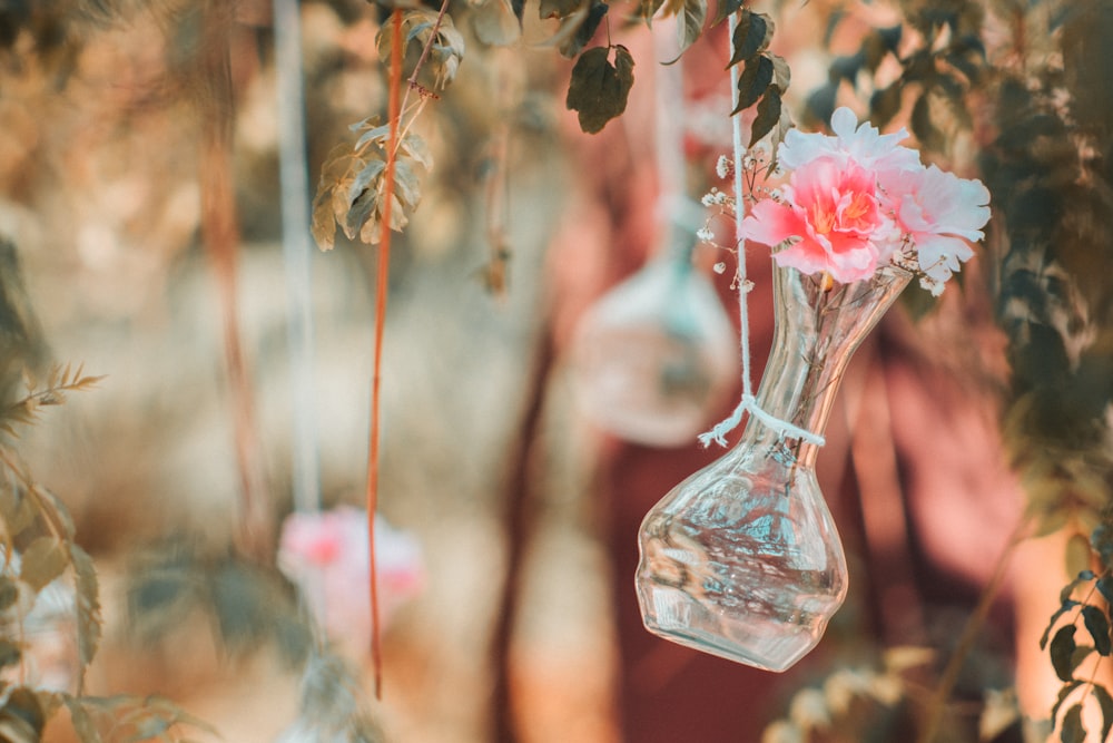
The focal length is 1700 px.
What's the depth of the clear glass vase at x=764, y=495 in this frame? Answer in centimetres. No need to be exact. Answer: Somewhere near 68 centimetres.
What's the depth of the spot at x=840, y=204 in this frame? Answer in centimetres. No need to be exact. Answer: Somewhere near 65 centimetres.
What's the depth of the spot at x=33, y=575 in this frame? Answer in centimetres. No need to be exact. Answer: Somewhere near 73 centimetres.
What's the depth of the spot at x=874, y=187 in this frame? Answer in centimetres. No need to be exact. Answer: Somewhere near 66 centimetres.
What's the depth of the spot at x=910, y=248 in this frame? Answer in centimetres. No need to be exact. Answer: Somewhere near 66 centimetres.
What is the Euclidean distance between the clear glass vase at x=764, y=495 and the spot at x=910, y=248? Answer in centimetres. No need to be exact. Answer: It's about 11 centimetres.
